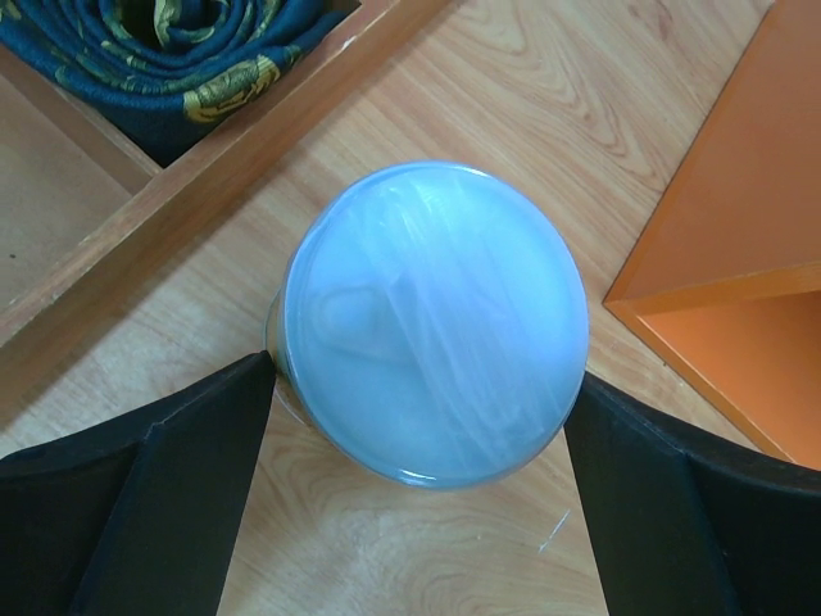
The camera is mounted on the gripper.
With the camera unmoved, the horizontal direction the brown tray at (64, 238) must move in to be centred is right.
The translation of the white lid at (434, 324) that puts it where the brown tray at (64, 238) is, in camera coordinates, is 4.6 inches left, 1.0 inches up and 2.0 inches forward.
